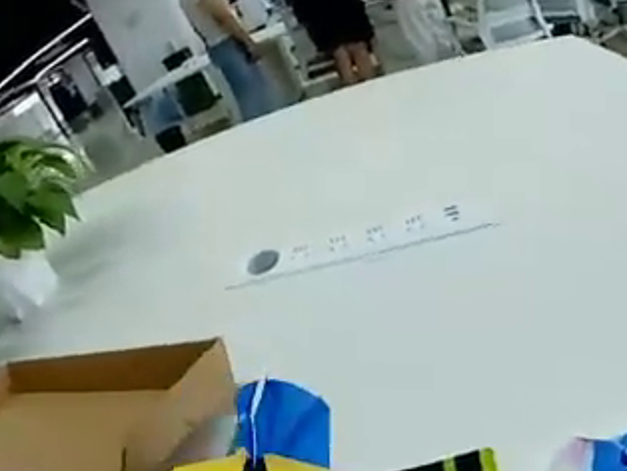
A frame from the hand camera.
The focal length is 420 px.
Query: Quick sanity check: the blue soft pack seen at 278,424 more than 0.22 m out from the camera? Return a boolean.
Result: False
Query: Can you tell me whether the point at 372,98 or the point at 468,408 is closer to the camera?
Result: The point at 468,408
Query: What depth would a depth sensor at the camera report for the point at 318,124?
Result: 0.800 m
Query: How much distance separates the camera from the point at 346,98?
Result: 0.871 m
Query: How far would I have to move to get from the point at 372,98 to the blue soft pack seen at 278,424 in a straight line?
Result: 0.789 m
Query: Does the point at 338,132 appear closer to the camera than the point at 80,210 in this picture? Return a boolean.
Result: True
